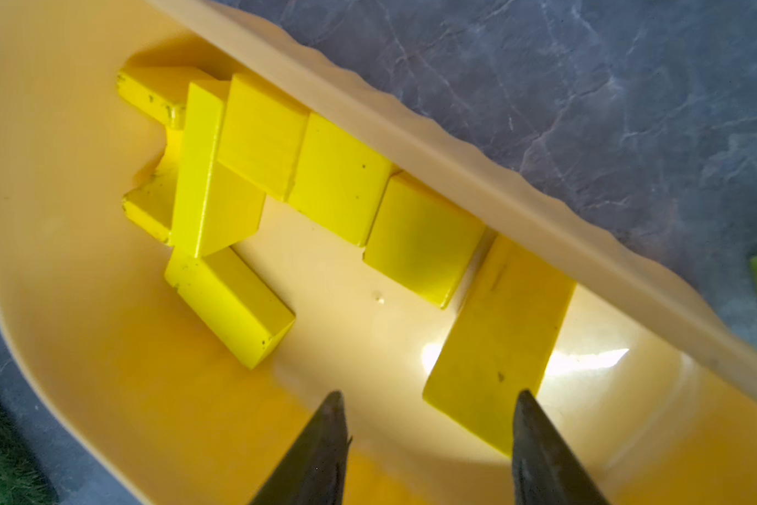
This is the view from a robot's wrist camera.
> Is the yellow block located at <498, 347> to the gripper's left or to its right? Tell me briefly.
Confirmed: right.
> Relative to the hand, does the yellow-orange oval plastic tub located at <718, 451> fall on the left or right? Tell me briefly.
Right, I think.
> To get the yellow-orange oval plastic tub straight ahead of the gripper, up or down in its camera view? Tell me briefly.
Down, as the camera sees it.
> I need the approach-axis distance from the fingertips to the yellow block located at <498, 347>. Tell me briefly.
It's 0.018 meters.
